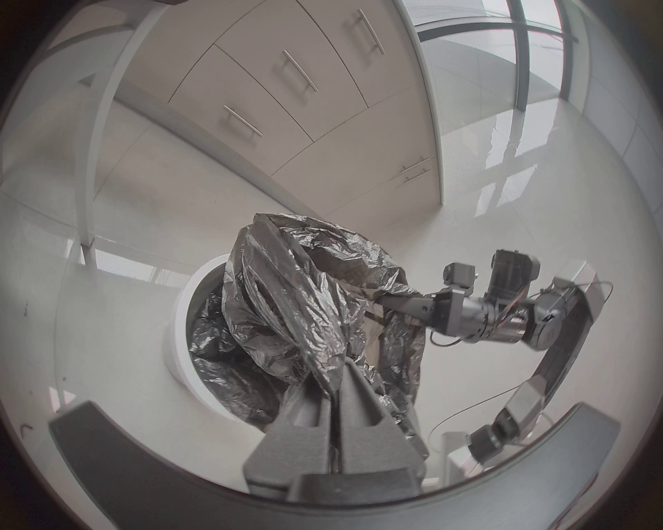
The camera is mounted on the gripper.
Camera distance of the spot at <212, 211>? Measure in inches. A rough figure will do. 19 in.
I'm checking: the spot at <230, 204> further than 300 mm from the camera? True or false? True.
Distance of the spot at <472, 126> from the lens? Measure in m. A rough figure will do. 0.98 m.
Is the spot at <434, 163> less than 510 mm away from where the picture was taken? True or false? False.
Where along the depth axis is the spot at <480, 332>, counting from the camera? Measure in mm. 175 mm.
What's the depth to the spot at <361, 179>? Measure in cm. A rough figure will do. 76 cm.
